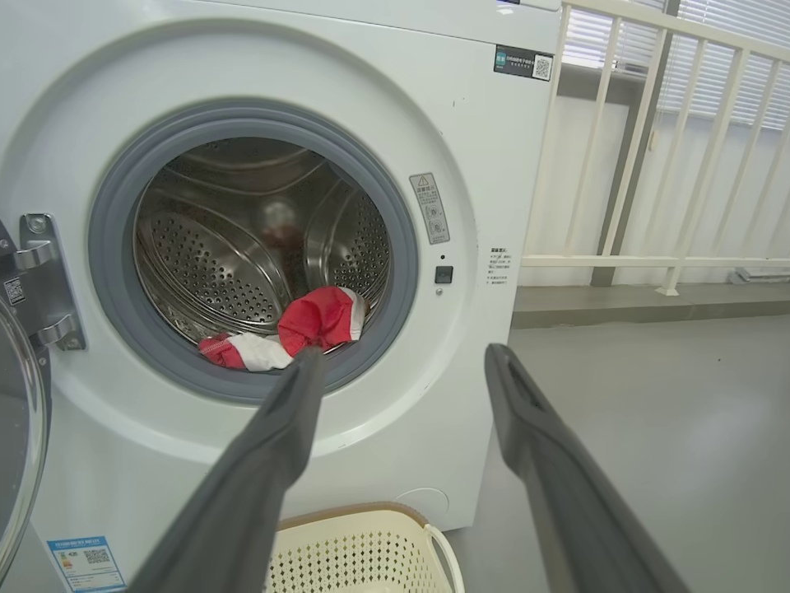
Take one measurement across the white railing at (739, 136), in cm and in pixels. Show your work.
Real size ≈ 91.3 cm
Edge pixels: (714, 267), (759, 40)
Size in the image = √((759 − 714)² + (267 − 40)²) = 231 px
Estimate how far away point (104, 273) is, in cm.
39.2
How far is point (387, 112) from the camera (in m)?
0.405
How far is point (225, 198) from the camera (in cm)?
73.0
